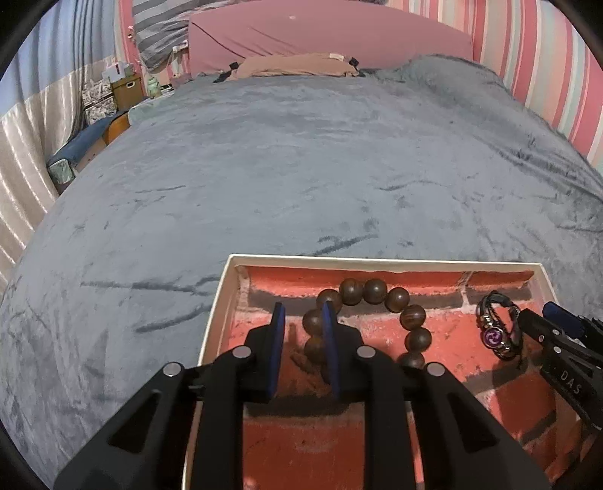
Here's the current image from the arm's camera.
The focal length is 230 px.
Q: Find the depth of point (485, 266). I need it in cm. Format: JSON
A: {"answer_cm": 16.6}
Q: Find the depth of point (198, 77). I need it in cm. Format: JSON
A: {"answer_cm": 105.5}
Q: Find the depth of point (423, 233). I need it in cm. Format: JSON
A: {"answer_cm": 22.8}
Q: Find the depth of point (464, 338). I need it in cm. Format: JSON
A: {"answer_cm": 15.0}
